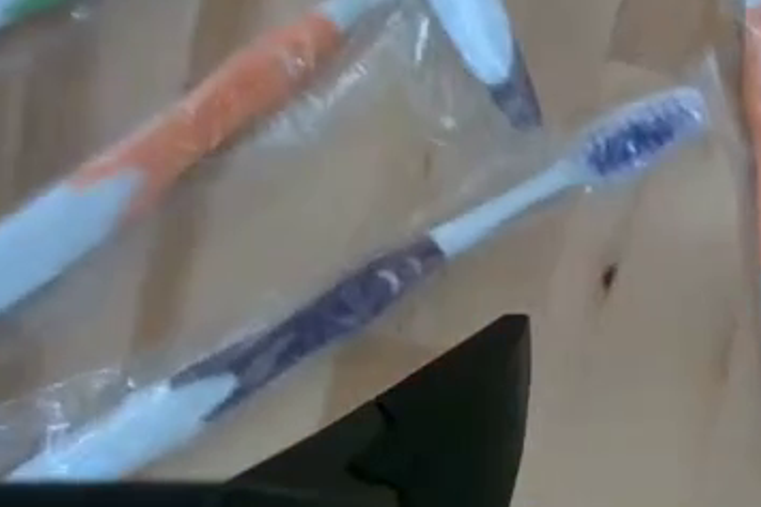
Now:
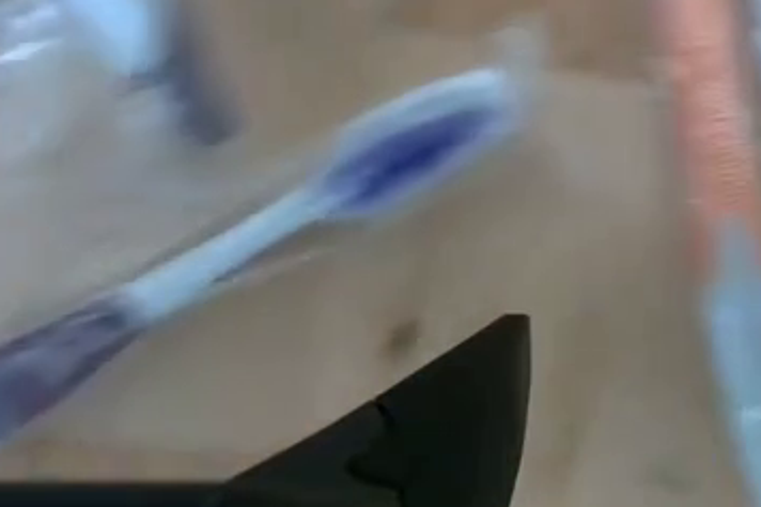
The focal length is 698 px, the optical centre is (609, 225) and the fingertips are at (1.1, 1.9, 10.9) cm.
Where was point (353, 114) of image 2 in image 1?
[600, 112]
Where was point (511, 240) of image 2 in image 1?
[693, 209]
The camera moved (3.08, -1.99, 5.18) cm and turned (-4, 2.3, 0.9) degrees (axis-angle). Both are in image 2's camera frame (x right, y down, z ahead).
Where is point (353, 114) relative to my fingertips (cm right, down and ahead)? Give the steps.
Match in image 1: (600, 112)
Lens distortion: small
Without the rotation = (600, 112) rotated by (4, -2.3, -0.9) degrees = (569, 62)
Disparity in x = 569 - 353 = 216 px
Pixels from centre = 569 - 609 = -40 px
Depth = (focal length * move right - pixels from centre * move ahead) / disparity = (698 * 3.08 - (-40) * 5.18) / 216 = (2149.84 - (-207.2)) / 216 = 2357.04 / 216 = 10.9 cm
Right of the camera = (x - centre x) * depth / focal length = (353 - 609) * 10.9 / 698 = -4.0 cm
Down from the camera = (y - centre y) * depth / focal length = (114 - 225) * 10.9 / 698 = -1.7 cm
Offset = (right, down, depth) - fingertips = (-4.0, -1.7, 10.9) - (1.1, 1.9, 10.9) = (-5.1, -3.6, 0.0) cm
Between the fingers? no
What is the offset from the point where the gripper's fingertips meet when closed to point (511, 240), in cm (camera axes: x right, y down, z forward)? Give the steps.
Match in image 1: (693, 209)
Lens distortion: small
Without the rotation = (693, 209) rotated by (4, -2.3, -0.9) degrees = (664, 159)
Disparity in x = 664 - 511 = 153 px
Pixels from centre = 664 - 609 = 55 px
Depth = (focal length * move right - pixels from centre * move ahead) / disparity = (698 * 3.08 - 55 * 5.18) / 153 = (2149.84 - 284.9) / 153 = 1864.94 / 153 = 12.2 cm
Right of the camera = (x - centre x) * depth / focal length = (511 - 609) * 12.2 / 698 = -1.7 cm
Down from the camera = (y - centre y) * depth / focal length = (240 - 225) * 12.2 / 698 = 0.3 cm
Offset = (right, down, depth) - fingertips = (-1.7, 0.3, 12.2) - (1.1, 1.9, 10.9) = (-2.8, -1.6, 1.3) cm
Between the fingers? no
